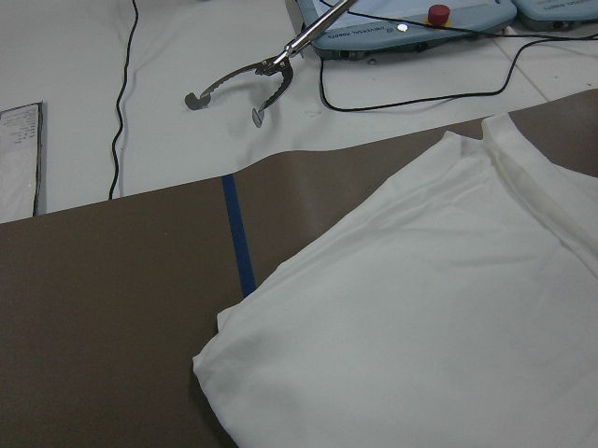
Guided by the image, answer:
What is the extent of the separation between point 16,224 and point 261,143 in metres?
0.280

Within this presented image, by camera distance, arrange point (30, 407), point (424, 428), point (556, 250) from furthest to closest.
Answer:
point (556, 250)
point (30, 407)
point (424, 428)

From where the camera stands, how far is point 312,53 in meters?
0.638

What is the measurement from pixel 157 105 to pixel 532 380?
537mm

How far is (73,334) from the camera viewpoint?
293 millimetres

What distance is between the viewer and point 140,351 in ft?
0.929

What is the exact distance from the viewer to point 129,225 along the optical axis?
0.344 meters

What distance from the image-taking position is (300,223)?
333mm

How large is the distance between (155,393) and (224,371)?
0.044 m

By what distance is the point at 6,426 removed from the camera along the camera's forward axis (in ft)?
0.856

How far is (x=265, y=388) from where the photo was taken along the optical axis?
26.3 cm

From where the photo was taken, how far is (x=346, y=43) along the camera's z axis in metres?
0.597

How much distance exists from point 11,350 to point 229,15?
61.2 centimetres

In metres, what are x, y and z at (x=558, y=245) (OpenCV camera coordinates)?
(0.184, 0.013, 0.309)

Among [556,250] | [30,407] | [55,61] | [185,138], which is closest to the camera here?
[30,407]

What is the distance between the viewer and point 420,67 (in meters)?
0.604

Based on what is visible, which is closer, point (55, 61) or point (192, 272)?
point (192, 272)

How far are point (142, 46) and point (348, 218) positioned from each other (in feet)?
1.748

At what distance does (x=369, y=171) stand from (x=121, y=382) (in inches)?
9.44

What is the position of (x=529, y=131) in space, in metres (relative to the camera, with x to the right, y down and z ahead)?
(0.200, -0.083, 0.378)

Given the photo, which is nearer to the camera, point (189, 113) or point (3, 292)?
point (3, 292)

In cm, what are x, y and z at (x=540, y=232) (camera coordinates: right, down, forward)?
(17.6, 0.5, 31.6)

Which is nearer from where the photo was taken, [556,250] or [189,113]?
[556,250]
